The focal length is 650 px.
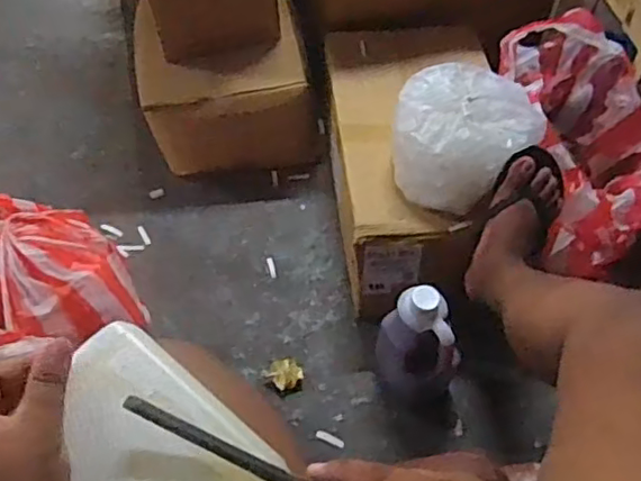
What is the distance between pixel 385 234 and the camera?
3.588 ft

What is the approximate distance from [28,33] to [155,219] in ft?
2.44

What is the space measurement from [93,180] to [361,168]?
620 mm

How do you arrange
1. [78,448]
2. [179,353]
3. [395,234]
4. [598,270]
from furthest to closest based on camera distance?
[598,270] > [395,234] > [179,353] > [78,448]

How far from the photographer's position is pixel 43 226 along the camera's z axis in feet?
3.16

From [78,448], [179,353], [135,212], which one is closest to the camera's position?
[78,448]

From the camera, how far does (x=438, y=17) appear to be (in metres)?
1.44

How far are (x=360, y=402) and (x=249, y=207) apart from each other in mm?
504

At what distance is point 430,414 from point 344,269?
1.132 ft

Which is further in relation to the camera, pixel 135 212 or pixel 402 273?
pixel 135 212

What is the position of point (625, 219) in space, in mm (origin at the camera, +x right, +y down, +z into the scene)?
(517, -35, 1105)

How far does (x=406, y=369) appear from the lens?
1.08 meters

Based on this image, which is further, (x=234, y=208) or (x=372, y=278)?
(x=234, y=208)

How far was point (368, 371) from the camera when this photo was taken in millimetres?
1192

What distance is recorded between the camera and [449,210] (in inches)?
43.17

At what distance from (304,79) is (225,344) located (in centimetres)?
53.8

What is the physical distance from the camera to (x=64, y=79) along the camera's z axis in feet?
5.31

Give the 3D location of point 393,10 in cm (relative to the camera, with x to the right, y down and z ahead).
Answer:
(15.8, -50.1, 142.4)

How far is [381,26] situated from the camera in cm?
143.6

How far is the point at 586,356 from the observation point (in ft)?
2.14

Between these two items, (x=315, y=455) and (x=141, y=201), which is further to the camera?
(x=141, y=201)

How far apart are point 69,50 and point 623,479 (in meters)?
1.59

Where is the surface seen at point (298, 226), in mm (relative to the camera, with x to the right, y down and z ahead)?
(-46, -29, 1356)
